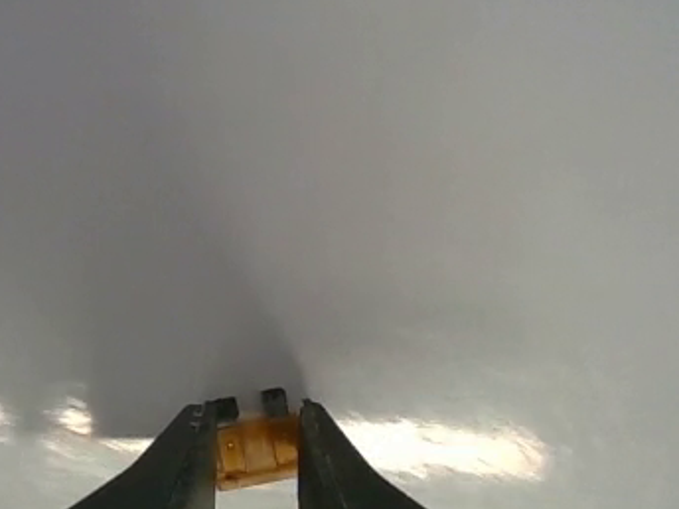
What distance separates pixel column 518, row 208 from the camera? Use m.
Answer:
0.147 m
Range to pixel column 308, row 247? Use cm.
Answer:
14.2 cm
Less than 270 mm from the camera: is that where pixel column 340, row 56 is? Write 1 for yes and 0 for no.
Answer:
1
